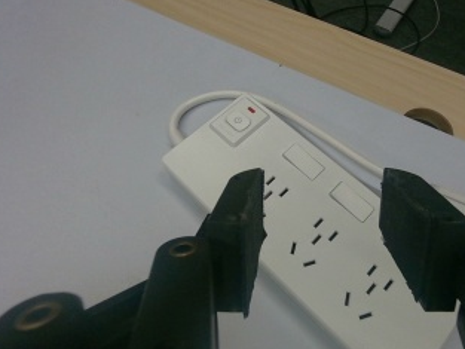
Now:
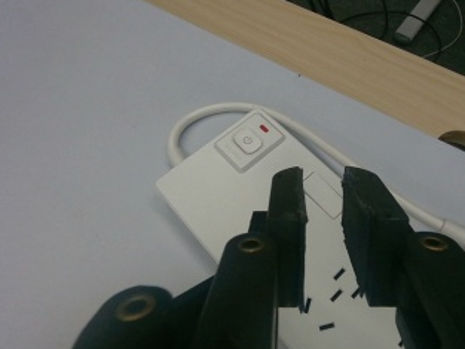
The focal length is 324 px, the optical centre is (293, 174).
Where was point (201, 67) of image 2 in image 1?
[193, 61]
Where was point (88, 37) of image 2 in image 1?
[89, 39]
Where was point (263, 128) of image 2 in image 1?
[251, 110]
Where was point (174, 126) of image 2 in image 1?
[173, 113]
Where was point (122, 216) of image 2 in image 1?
[133, 190]
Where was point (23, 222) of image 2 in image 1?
[47, 199]
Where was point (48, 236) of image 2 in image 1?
[70, 210]
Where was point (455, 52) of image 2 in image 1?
[433, 42]
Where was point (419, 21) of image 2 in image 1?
[398, 14]
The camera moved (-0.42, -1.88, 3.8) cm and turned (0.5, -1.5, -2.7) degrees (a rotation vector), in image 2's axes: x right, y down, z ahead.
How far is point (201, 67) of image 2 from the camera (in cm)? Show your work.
Same point in image 1: (193, 61)
Lens distortion: small
With the camera's turn undone = (193, 61) rotated by (-0.5, 1.5, 2.7) degrees = (208, 61)
Disparity in x = 208 − 201 = 7 px, too small to triangulate
Depth by eye ≈ 26.8 cm
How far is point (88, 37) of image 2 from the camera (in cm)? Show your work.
Same point in image 1: (89, 39)
Lens distortion: small
With the camera's turn undone = (89, 39) rotated by (-0.5, 1.5, 2.7) degrees = (108, 35)
Disparity in x = 108 − 88 = 20 px
Pixels from centre = 108 − 293 = -185 px
Depth = (focal length × move right − pixels from centre × move ahead) / disparity = (324 × (-0.42) − (-185) × 3.8) / 20 = (-136.08 − (-703)) / 20 = 566.92 / 20 = 28.3 cm
